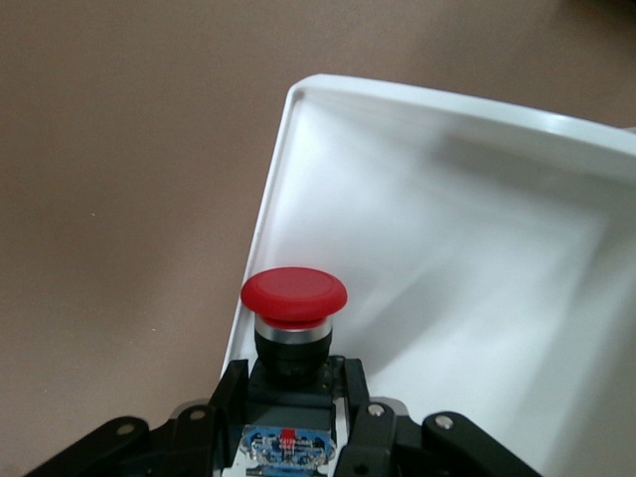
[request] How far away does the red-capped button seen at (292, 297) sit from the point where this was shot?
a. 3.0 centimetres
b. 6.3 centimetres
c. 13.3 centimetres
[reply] c
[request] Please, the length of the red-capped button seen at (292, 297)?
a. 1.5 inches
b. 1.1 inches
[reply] a
